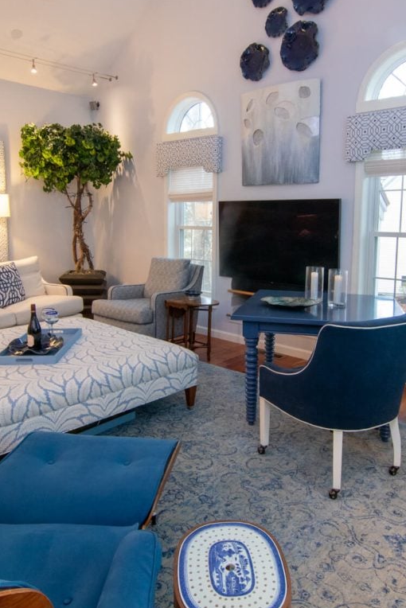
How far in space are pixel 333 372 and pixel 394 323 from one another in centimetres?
35

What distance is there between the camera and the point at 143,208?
5.81 meters

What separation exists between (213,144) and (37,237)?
9.06 feet

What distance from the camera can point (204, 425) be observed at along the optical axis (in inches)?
118

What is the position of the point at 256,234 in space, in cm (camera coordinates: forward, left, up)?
(452, -55, 71)

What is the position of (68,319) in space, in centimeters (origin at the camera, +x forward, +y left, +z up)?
(406, 118, -13)

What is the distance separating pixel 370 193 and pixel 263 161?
112 cm

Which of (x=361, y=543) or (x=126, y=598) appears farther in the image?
(x=361, y=543)

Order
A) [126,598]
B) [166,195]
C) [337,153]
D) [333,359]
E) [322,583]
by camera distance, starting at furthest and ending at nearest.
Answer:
[166,195]
[337,153]
[333,359]
[322,583]
[126,598]

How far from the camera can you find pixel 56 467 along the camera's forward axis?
1.79 m

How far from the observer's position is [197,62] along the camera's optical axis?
485 centimetres

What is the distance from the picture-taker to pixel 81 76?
588 centimetres

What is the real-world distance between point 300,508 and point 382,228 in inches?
101

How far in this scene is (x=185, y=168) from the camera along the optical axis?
17.3ft

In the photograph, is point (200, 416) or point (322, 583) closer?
point (322, 583)

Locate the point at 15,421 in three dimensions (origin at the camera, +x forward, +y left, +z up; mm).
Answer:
(2313, 922, -573)

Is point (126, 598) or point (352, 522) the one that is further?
point (352, 522)

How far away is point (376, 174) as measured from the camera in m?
3.72

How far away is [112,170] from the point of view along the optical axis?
18.8ft

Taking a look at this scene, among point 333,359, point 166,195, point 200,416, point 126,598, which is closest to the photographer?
point 126,598

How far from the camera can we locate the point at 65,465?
5.91 ft

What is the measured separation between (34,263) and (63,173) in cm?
113

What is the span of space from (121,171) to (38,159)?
1.16m
